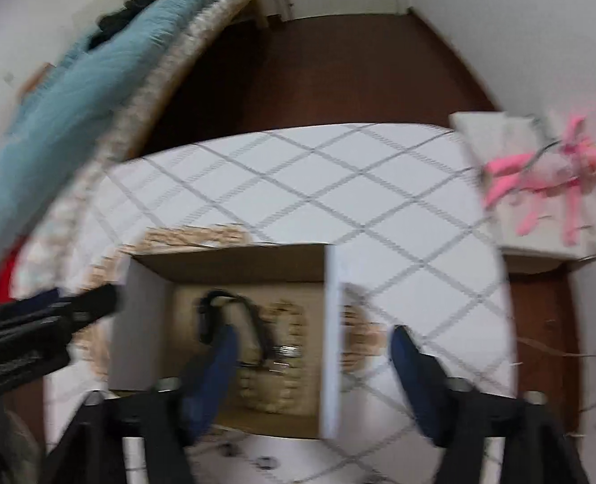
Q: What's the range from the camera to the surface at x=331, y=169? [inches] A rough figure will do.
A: It's roughly 11 inches from the lens.
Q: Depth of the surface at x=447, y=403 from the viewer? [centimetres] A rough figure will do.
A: About 6 centimetres.
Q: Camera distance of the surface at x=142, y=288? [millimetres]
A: It's 220 millimetres away.
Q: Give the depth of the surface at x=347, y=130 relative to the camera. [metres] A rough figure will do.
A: 0.31 metres, roughly.
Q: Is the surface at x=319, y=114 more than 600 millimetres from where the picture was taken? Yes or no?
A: Yes
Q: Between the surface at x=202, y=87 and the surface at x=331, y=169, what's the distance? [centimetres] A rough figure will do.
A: Estimated: 137 centimetres.
